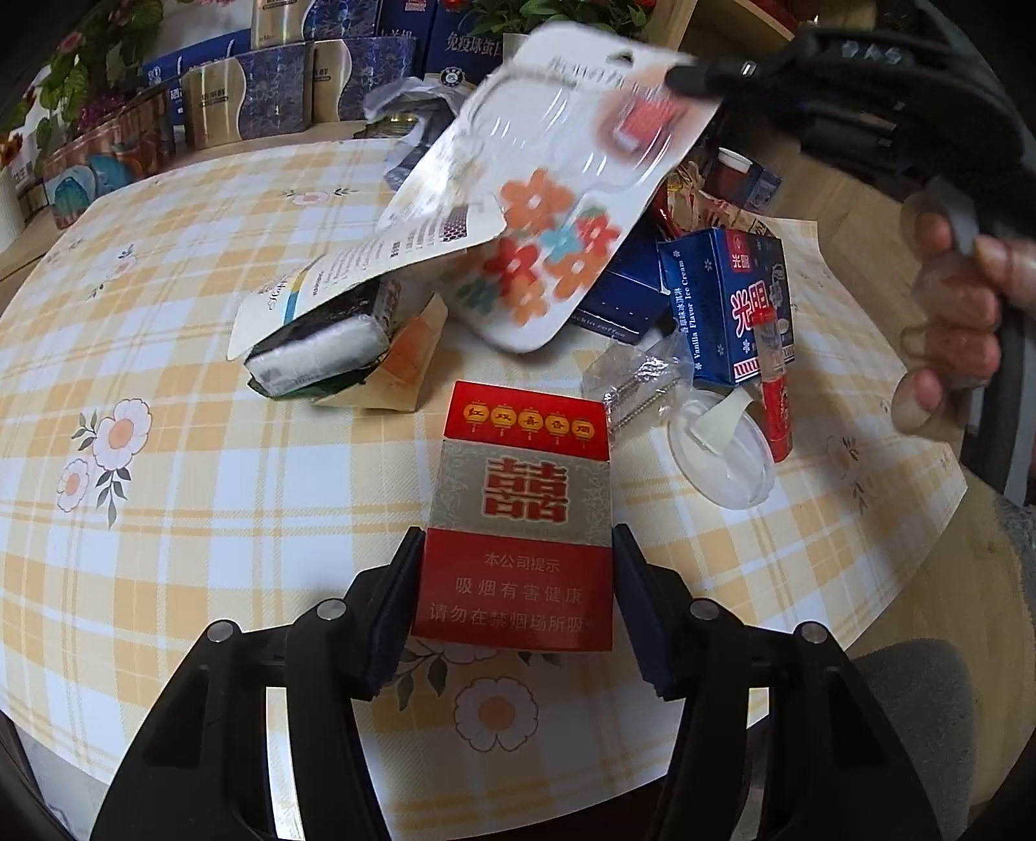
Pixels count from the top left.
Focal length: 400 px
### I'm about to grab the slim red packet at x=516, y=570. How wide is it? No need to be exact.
I'd put it at 2 in.

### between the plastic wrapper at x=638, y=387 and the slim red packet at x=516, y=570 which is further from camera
The plastic wrapper sits farther back.

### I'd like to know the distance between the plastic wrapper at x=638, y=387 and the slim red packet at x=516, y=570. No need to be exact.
Around 4 in.

